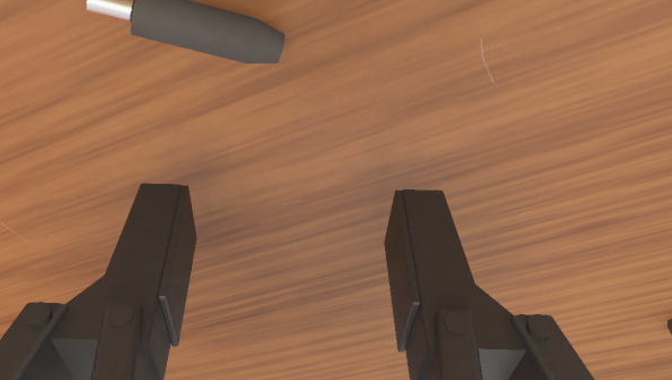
**Distance from camera to the plug at (191, 25): does it exceed 21 cm?**
No.

**checking depth order, the surface at (509, 290) or the surface at (325, 10) nearer the camera?**
The surface at (325, 10) is closer to the camera.

**Need depth of the surface at (203, 213) from the camera. I need it in centimeters.**
17.8 cm.

**Tell me: the surface at (147, 158) or the surface at (538, 0), which is nearer the camera?**
The surface at (538, 0) is in front.

**Give me the range from the camera to the surface at (207, 225). I need it in centimeters.**
Its depth is about 18.2 cm.

**Give me the range from the camera to the surface at (614, 184). I need it in centimeters.**
17.6 cm.

**What distance is there between the surface at (203, 213) and the plug at (191, 25)? I need it in centimeters.**
Roughly 7.4 cm.

**In three-dimensional space, how far apart are the surface at (614, 184) and the surface at (509, 290)? I need it in centimeters.**
Estimated: 5.9 cm.

